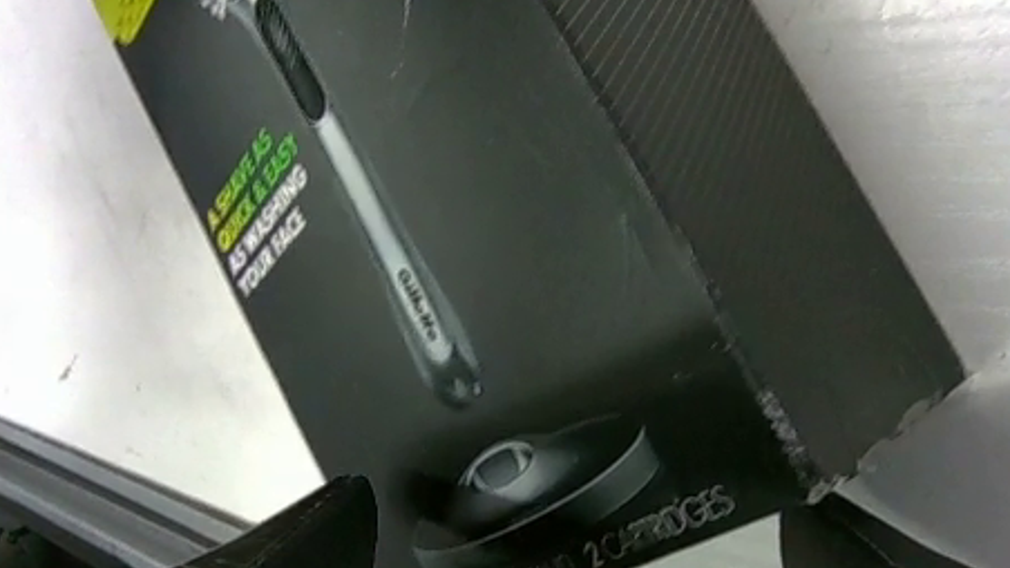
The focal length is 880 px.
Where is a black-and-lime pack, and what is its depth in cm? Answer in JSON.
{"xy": [570, 282], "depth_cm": 11.1}
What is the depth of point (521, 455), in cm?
12.3
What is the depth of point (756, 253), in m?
0.107
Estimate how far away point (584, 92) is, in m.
0.104
